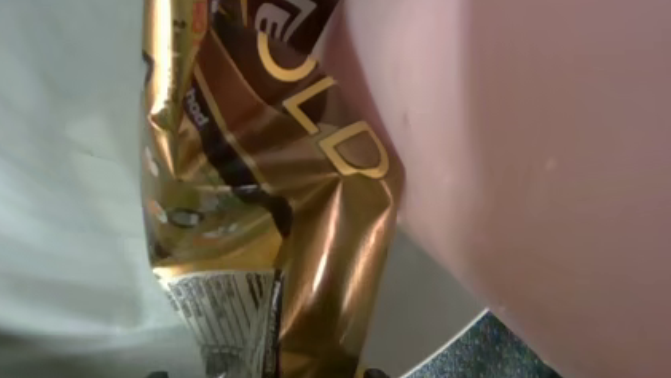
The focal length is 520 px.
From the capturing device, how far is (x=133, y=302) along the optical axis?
0.102 meters

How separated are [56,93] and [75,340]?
4.9 centimetres

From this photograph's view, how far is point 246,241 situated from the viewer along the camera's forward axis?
0.081 m

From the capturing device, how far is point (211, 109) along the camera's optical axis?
0.081 m

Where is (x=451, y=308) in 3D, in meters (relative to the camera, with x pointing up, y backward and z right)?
(-0.027, -0.117, 0.025)

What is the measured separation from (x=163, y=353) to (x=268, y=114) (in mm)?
58

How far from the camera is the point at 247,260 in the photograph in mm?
81

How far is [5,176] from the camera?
0.085 meters

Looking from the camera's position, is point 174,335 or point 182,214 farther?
point 174,335

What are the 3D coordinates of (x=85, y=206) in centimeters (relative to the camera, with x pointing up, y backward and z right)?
(-0.3, -9.3, -4.7)

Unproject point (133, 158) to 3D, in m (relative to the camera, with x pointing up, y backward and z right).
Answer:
(0.006, -0.095, -0.038)

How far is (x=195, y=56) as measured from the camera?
0.269ft

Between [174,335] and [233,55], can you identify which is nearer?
[233,55]

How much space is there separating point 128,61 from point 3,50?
2.0 centimetres

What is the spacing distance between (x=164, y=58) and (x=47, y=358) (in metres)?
0.062

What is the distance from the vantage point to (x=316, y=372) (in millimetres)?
80

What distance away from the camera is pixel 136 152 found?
0.095m

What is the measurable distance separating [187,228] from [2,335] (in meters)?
0.044

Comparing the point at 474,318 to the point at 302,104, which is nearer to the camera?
the point at 302,104

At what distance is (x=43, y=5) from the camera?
0.081 meters
